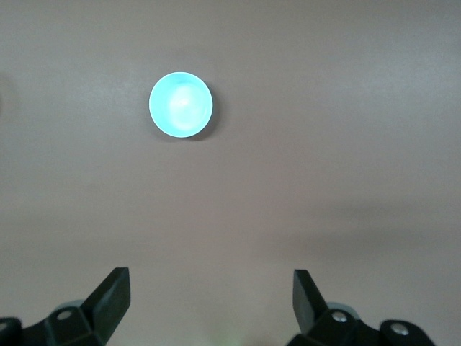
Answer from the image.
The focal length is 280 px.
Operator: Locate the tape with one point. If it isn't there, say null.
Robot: null
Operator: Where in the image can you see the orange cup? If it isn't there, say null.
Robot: null
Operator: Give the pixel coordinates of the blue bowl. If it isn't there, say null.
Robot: (x=181, y=104)
